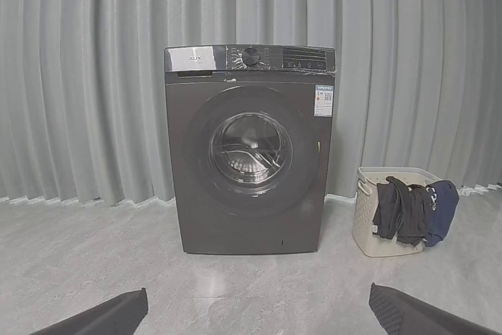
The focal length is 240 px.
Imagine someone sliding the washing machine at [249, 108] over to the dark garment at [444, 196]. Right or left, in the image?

Right

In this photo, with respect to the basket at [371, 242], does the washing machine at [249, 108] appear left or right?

Left

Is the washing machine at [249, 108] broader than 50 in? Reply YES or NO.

NO

